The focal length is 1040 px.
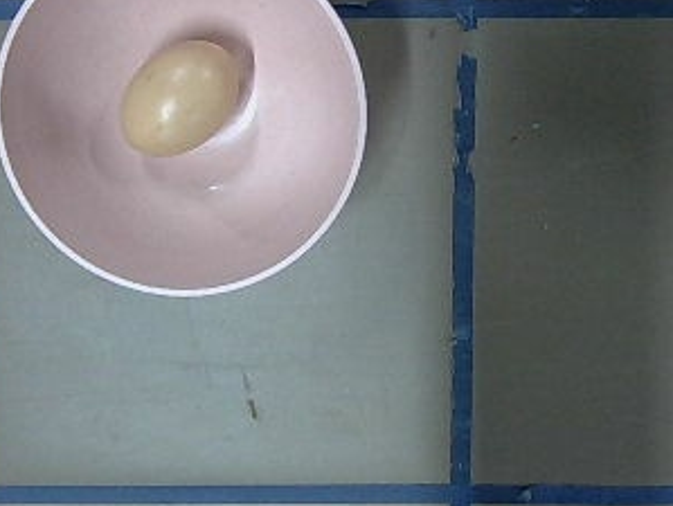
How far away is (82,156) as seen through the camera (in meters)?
0.466

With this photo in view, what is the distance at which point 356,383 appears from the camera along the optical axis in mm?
510

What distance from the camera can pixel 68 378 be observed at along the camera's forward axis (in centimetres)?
51.6

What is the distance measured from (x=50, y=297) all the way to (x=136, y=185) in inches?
2.95

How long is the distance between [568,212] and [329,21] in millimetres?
156

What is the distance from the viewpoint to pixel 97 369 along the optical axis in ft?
1.687

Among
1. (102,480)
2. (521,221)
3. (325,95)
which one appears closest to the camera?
(325,95)

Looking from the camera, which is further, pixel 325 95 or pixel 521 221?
pixel 521 221

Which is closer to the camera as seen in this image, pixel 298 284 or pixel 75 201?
pixel 75 201

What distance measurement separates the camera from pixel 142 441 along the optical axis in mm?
521

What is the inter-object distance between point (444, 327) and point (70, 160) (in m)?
0.189

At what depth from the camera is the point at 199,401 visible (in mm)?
515

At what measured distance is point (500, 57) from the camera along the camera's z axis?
18.51 inches

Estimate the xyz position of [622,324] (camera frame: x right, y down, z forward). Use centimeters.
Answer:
(13.7, 3.4, 49.7)

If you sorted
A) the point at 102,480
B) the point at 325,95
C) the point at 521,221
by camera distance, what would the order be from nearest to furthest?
the point at 325,95 < the point at 521,221 < the point at 102,480

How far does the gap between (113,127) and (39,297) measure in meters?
0.094

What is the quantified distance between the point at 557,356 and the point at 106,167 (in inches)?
9.04

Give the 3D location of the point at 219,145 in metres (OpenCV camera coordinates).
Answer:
(-0.054, -0.050, 0.477)

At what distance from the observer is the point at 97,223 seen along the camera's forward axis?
0.452 metres

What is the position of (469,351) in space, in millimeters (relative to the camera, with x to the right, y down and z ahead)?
(64, 48, 503)

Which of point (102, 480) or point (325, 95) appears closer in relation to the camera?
point (325, 95)

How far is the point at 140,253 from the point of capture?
450mm

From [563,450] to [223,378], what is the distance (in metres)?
0.170
